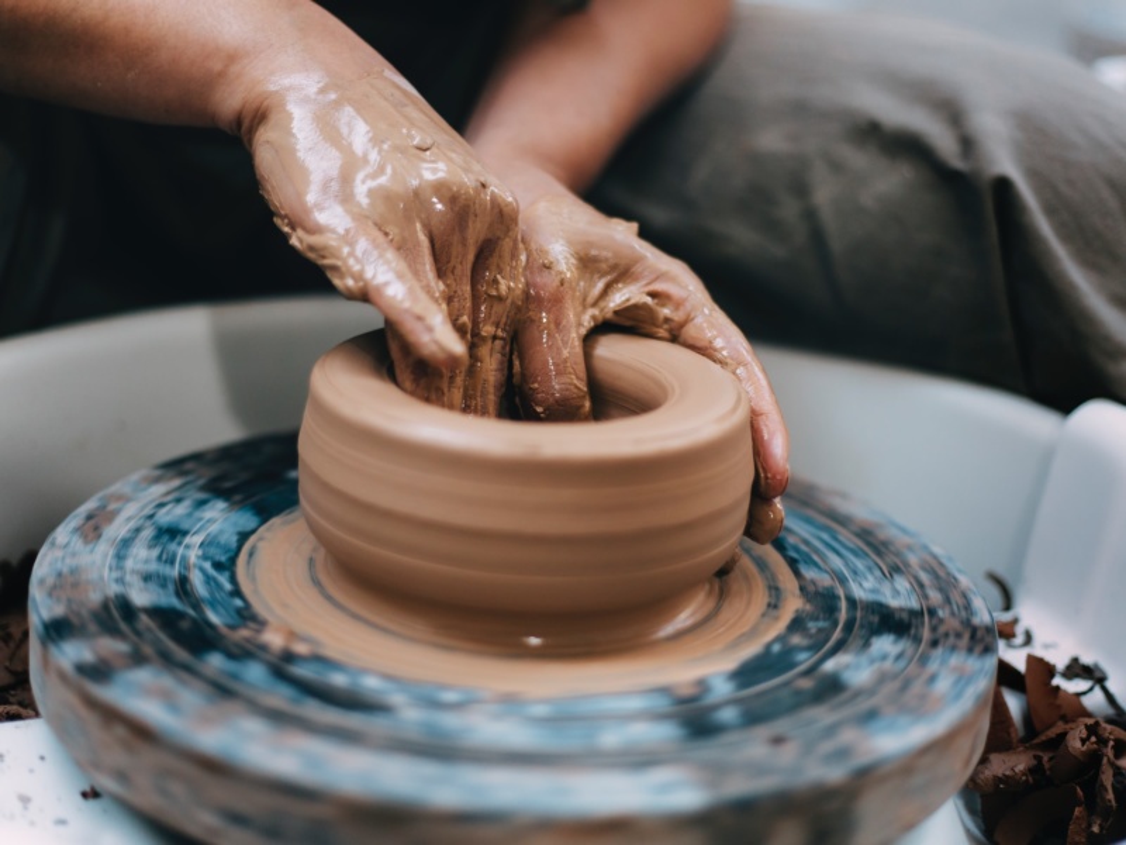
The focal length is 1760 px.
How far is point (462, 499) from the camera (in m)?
0.578
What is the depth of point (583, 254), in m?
0.720
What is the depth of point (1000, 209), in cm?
84.7
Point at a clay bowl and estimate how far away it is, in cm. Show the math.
Pixel: (531, 483)
Edges: (299, 487), (750, 483)
Apparent size = sqrt((750 - 299)^2 + (487 - 483)^2) = 451 px
True size ≈ 15.2 cm
Depth = focal length * true size / apparent size = 1760 * 15.2 / 451 = 59.3 cm
